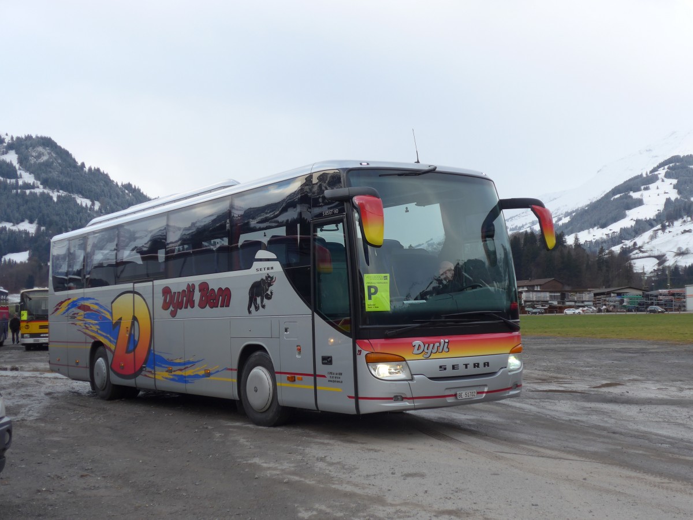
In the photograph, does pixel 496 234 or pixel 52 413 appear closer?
pixel 496 234

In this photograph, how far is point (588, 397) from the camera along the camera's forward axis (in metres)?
13.2

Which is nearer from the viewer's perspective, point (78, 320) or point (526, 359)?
point (78, 320)

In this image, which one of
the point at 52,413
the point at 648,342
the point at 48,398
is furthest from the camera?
the point at 648,342

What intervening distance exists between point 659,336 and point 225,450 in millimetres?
34658

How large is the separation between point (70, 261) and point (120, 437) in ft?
24.1

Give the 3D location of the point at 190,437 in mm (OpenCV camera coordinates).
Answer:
(-2002, 2268, 9492)

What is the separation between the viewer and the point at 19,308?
128 feet

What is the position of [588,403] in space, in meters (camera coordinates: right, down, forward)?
(4.04, 2.40, 12.40)

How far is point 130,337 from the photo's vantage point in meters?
13.6

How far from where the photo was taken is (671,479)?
6590mm

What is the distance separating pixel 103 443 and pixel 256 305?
2.61 meters

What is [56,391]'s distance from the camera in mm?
16125

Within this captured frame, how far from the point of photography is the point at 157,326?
12.7 m

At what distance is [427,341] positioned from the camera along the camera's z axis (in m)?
8.52

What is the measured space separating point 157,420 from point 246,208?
362 cm

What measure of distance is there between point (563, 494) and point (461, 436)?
3000 millimetres

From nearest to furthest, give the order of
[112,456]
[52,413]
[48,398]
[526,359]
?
[112,456], [52,413], [48,398], [526,359]

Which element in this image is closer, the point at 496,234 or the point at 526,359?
the point at 496,234

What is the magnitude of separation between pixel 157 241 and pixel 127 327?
200 cm

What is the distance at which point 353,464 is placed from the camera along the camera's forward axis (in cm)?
731

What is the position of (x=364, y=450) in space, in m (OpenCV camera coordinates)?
(0.20, 2.07, 8.04)

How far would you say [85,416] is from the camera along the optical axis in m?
11.9
